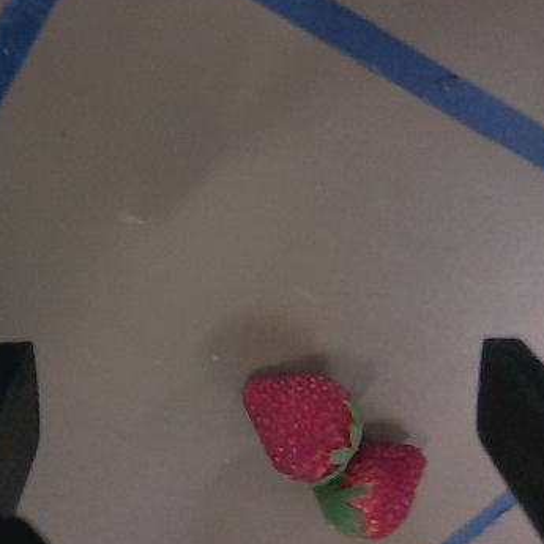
Set the gripper width for the strawberry @ (306,418): how wide is it? No need to be exact.
29 millimetres
Give me the range from the camera to the strawberry @ (306,418). No need to be exact.
216 millimetres
